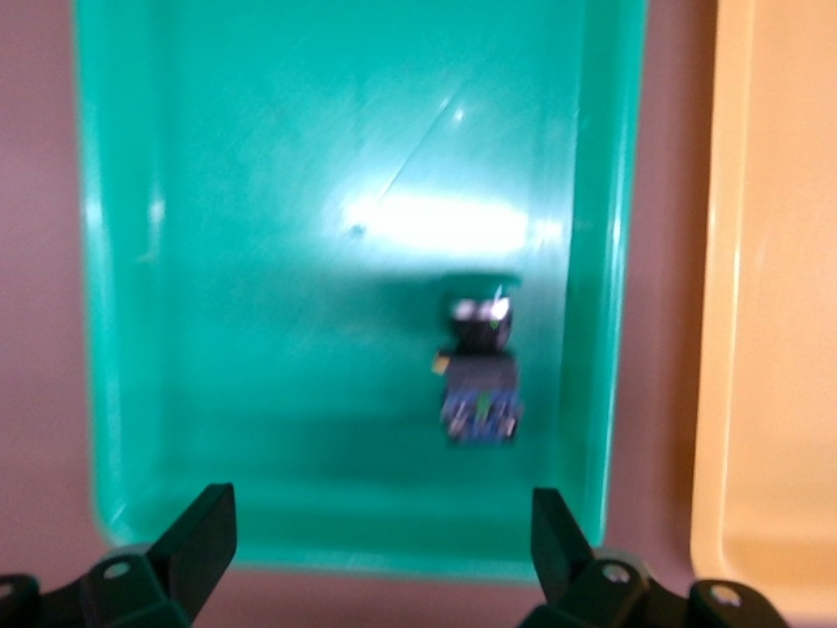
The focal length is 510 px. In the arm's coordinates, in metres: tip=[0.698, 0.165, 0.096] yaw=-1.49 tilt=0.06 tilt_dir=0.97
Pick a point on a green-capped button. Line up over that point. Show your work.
Green-capped button: pixel (479, 372)
Spot straight below the gripper: (408, 415)
Error right in the image: about 0.034 m
Error up in the image: about 0.029 m
Image right, in the arm's axes = (cos(yaw), sin(yaw)) = (cos(-1.49), sin(-1.49)) = (0.081, -0.997)
Image up, in the arm's axes = (-sin(yaw), cos(yaw)) = (0.997, 0.081)
Move = error right * image right + error up * image up = 0.034 * (0.081, -0.997) + 0.029 * (0.997, 0.081) = (0.032, -0.032) m
Goal = tip + move = (0.698, 0.165) + (0.032, -0.032) = (0.730, 0.133) m
Length of the move = sqrt(0.032^2 + (-0.032)^2) = 0.045 m
Lined up to begin with (within 0.02 m)? 0.045 >= 0.02, so no
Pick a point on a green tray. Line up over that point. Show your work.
Green tray: pixel (262, 262)
Spot straight below the gripper: (408, 415)
Error right in the image: about -0.074 m
Error up in the image: about 0.081 m
Image right, in the arm's axes = (cos(yaw), sin(yaw)) = (cos(-1.49), sin(-1.49)) = (0.081, -0.997)
Image up, in the arm's axes = (-sin(yaw), cos(yaw)) = (0.997, 0.081)
Move = error right * image right + error up * image up = -0.074 * (0.081, -0.997) + 0.081 * (0.997, 0.081) = (0.075, 0.080) m
Goal = tip + move = (0.698, 0.165) + (0.075, 0.080) = (0.773, 0.245) m
Length of the move = sqrt(0.075^2 + 0.080^2) = 0.110 m
Lined up to begin with (within 0.02 m)? 0.110 >= 0.02, so no
